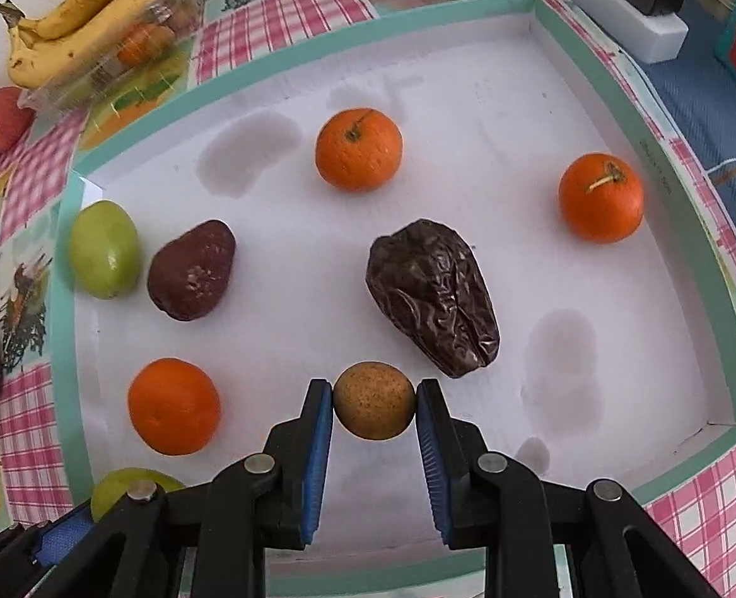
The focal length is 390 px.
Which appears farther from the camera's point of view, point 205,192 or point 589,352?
point 205,192

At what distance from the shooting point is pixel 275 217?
0.17 meters

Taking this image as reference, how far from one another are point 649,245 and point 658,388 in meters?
0.06

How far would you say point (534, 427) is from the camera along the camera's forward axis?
13.1cm

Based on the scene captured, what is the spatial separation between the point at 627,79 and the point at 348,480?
9.88 inches

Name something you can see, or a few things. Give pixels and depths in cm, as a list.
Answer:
- small brown speckled fruit (373, 398): 11.4 cm

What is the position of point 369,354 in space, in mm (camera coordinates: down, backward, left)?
(21, -148, 0)

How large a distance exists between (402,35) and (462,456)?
0.19 meters

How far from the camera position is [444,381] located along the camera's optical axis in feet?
0.46

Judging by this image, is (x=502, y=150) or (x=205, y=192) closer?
(x=502, y=150)

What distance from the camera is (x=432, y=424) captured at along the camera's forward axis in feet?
0.32

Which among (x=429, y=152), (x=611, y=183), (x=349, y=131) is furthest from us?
(x=429, y=152)

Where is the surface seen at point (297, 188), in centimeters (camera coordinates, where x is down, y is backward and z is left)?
(-5.1, -17.2, 3.3)

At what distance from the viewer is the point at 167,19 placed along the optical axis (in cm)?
21.4

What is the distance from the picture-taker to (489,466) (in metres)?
0.08

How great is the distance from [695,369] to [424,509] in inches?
5.08

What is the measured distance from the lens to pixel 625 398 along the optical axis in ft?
0.41

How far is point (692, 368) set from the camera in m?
0.12
